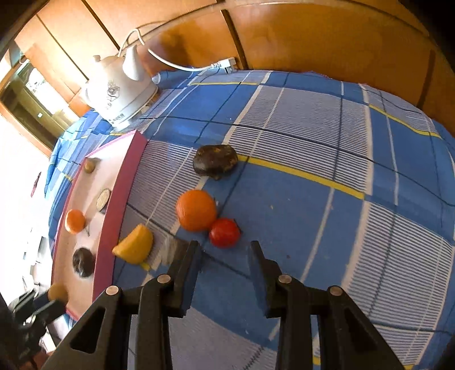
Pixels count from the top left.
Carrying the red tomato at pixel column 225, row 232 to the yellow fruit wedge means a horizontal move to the left in the frame.
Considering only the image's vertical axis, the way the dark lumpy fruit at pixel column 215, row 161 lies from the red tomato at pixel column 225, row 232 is up.
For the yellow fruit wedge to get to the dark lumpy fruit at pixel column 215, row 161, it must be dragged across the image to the right.
